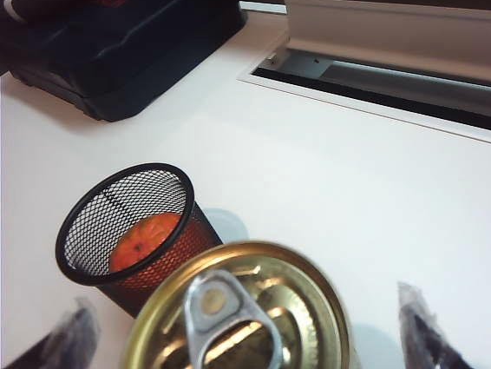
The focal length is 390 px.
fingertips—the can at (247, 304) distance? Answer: approx. 3 millimetres
